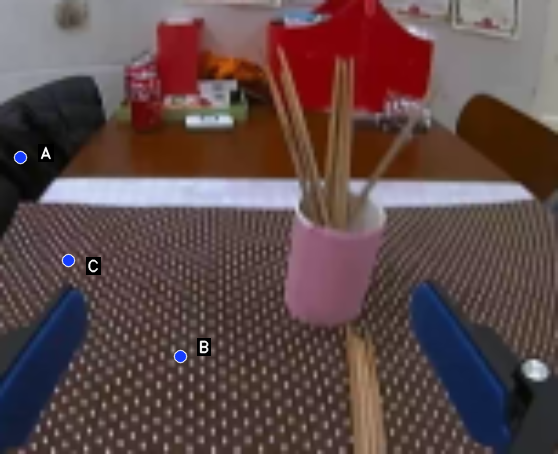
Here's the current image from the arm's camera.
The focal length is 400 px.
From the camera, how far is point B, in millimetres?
about 329 mm

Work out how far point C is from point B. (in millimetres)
about 189 mm

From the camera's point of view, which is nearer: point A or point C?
point C

